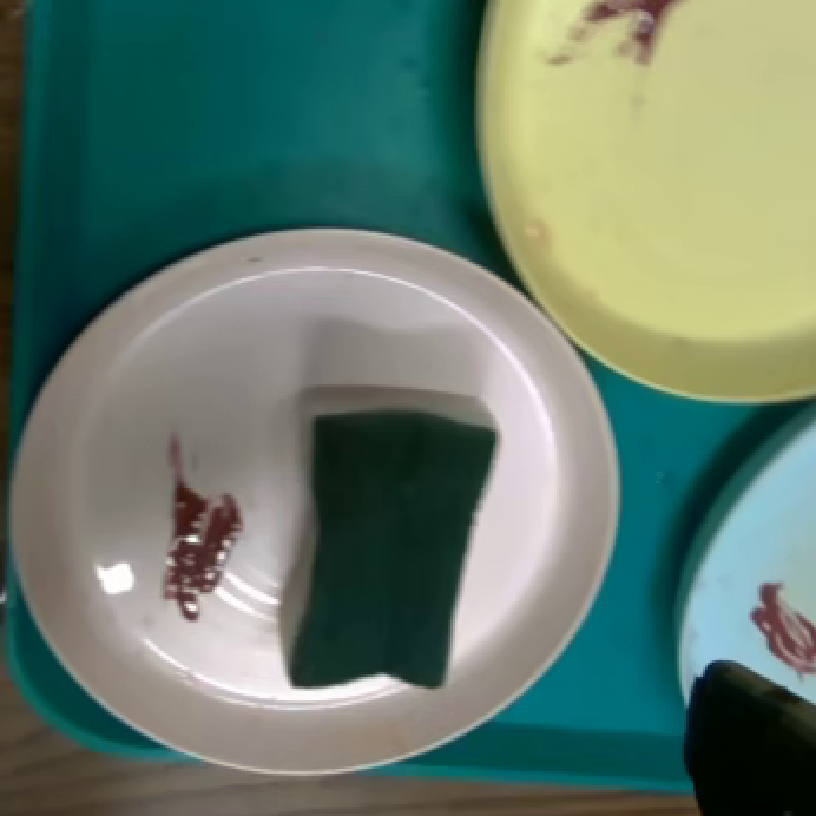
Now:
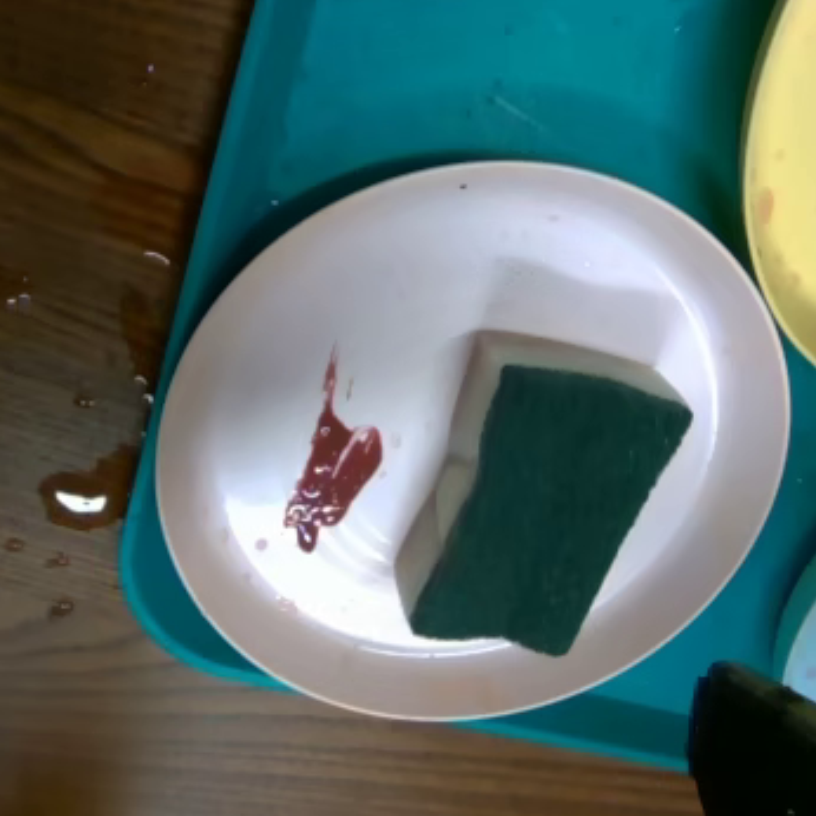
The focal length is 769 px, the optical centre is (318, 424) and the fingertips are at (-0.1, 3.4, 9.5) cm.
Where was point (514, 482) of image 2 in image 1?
[353, 527]
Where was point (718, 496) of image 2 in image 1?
[569, 509]
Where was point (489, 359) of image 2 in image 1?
[308, 415]
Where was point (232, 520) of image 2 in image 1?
[113, 601]
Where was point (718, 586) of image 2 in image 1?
[588, 596]
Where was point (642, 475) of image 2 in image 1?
[464, 500]
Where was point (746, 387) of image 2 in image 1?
[564, 402]
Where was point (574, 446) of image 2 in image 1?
[398, 484]
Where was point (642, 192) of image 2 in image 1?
[414, 242]
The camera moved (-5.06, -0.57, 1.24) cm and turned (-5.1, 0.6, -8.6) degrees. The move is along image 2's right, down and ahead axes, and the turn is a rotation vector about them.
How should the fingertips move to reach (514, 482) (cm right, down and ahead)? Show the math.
Match in image 1: (353, 527)
Lens distortion: small
Corrected for the turn = (353, 527) rotated by (5.1, -0.6, 8.6) degrees = (334, 462)
Disparity in x = 334 - 514 = -180 px
Pixels from centre = 334 - 318 = 16 px
Depth = (focal length * move right - pixels from centre * move ahead) / disparity = (769 * (-5.06) - 16 * 1.24) / (-180) = (-3891.14 - 19.84) / (-180) = -3910.98 / (-180) = 21.7 cm
Right of the camera = (x - centre x) * depth / focal length = (514 - 318) * 21.7 / 769 = 5.5 cm
Down from the camera = (y - centre y) * depth / focal length = (482 - 424) * 21.7 / 769 = 1.6 cm
From the fingertips = (right, down, depth) - fingertips = (5.5, 1.6, 21.7) - (-0.1, 3.4, 9.5) = (5.6, -1.8, 12.2) cm
Between the fingers? no
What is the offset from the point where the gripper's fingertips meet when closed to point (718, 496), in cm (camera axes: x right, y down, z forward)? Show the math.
Match in image 1: (569, 509)
Lens distortion: small
Corrected for the turn = (569, 509) rotated by (5.1, -0.6, 8.6) degrees = (548, 476)
Disparity in x = 548 - 718 = -170 px
Pixels from centre = 548 - 318 = 230 px
Depth = (focal length * move right - pixels from centre * move ahead) / disparity = (769 * (-5.06) - 230 * 1.24) / (-170) = (-3891.14 - 285.2) / (-170) = -4176.34 / (-170) = 24.6 cm
Right of the camera = (x - centre x) * depth / focal length = (718 - 318) * 24.6 / 769 = 12.8 cm
Down from the camera = (y - centre y) * depth / focal length = (496 - 424) * 24.6 / 769 = 2.3 cm
From the fingertips = (right, down, depth) - fingertips = (12.8, 2.3, 24.6) - (-0.1, 3.4, 9.5) = (12.9, -1.1, 15.1) cm
Between the fingers? no
